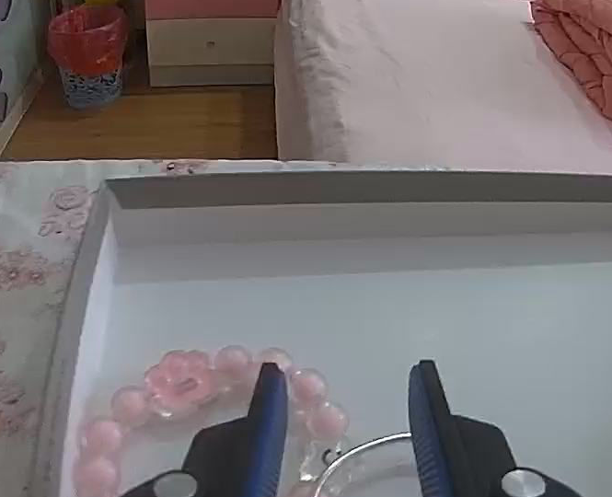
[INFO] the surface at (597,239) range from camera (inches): 9.7
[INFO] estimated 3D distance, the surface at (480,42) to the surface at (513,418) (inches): 47.4
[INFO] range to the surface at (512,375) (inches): 7.6
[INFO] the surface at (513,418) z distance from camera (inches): 7.1
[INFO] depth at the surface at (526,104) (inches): 39.7
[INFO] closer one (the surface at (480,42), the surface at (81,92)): surface at (480,42)
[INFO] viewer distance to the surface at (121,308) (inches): 8.1
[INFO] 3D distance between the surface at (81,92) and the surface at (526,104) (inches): 53.5
